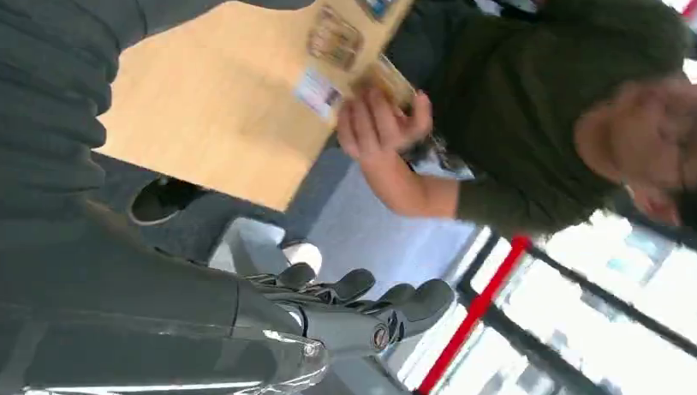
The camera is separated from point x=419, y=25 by 90.1 centimeters.
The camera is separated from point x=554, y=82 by 66.7 centimeters.
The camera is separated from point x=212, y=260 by 152.5 centimeters.
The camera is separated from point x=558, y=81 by 66.2 centimeters.
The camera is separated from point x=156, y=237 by 135.8 centimeters.
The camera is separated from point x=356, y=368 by 111.8 centimeters.
